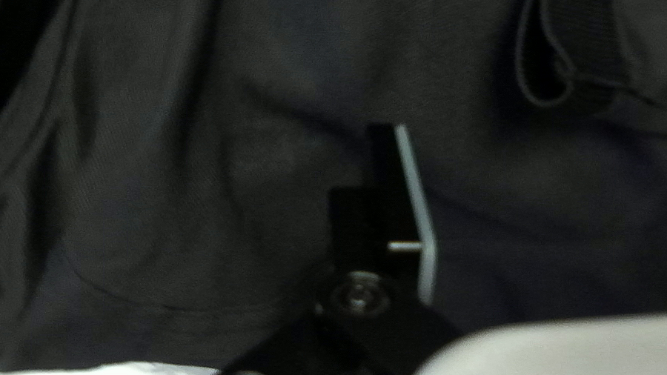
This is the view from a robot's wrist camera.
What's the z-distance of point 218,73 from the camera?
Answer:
0.207 m.
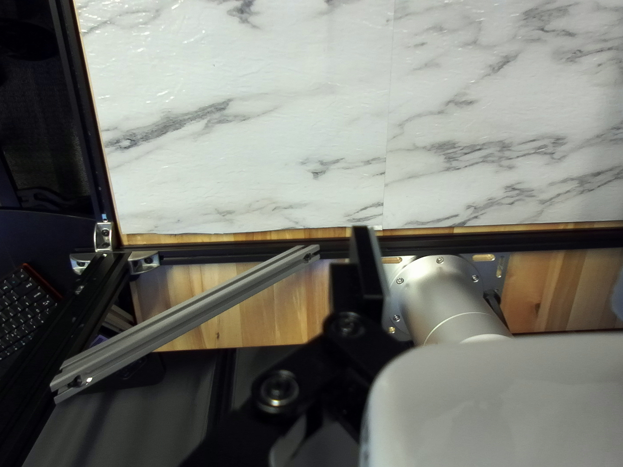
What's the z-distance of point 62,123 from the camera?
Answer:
1.331 m.
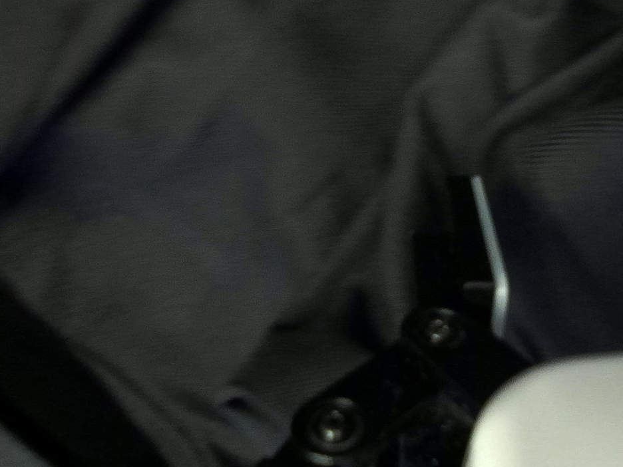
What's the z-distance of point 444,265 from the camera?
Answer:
0.123 m.
